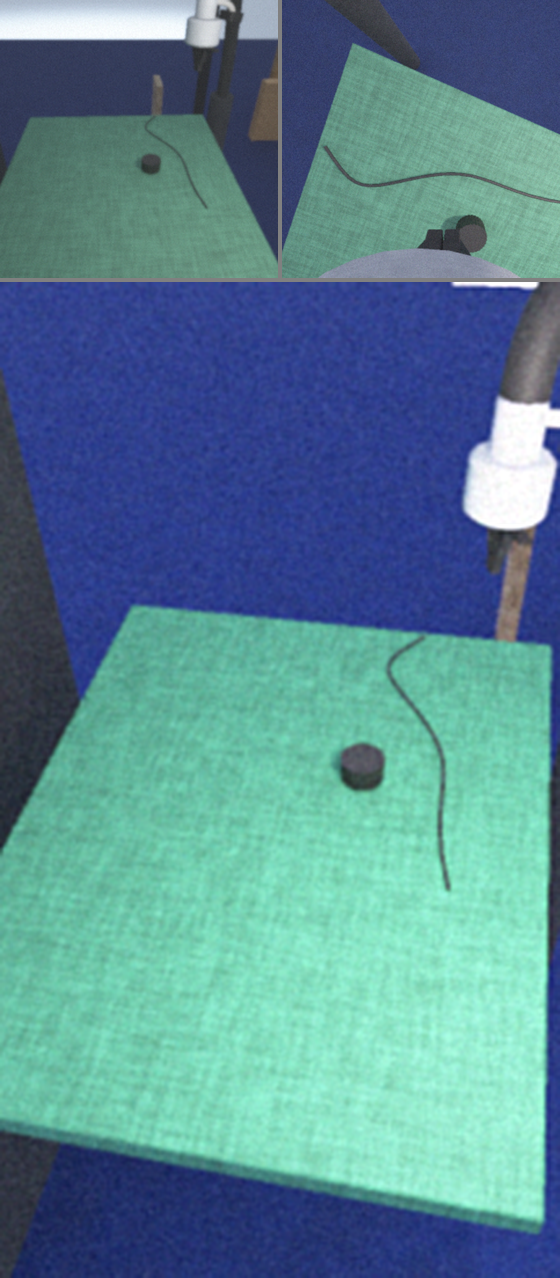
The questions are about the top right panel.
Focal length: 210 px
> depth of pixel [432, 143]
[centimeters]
36.3 cm
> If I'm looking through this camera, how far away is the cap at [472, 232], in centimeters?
34.6 cm
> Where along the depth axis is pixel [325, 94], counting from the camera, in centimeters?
132.3 cm
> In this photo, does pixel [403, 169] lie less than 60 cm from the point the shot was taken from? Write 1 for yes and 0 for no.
1
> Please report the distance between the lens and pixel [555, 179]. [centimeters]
34.1 cm
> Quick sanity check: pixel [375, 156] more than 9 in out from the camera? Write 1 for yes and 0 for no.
1
